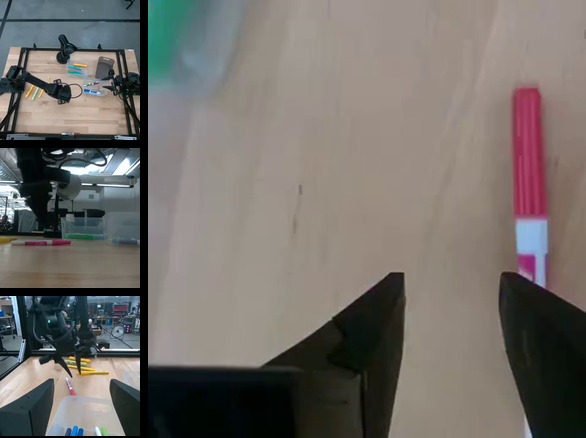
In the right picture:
(1) So how far away from us is the pink marker at (526, 170) in this picture, in cm?
Solution: 13.6 cm
(2) how far is it the pink marker at (526, 170) to pixel (406, 280)
I need it in cm.
Solution: 6.8 cm
(3) Could you estimate how far pixel (430, 289) is from the camera, in cm?
Solution: 16.6 cm
(4) hey which is further back, pixel (455, 35) or pixel (287, 291)
Solution: pixel (287, 291)
(5) Depth to pixel (444, 263), please. I need it in cm.
Solution: 16.3 cm
(6) Estimate the distance from the camera to pixel (406, 280). I need it in cm.
Solution: 17.0 cm
(7) How far is it from pixel (455, 35) over to pixel (287, 291), in cm?
Solution: 13.7 cm
(8) distance camera pixel (265, 81)
I need it in cm.
Solution: 19.3 cm
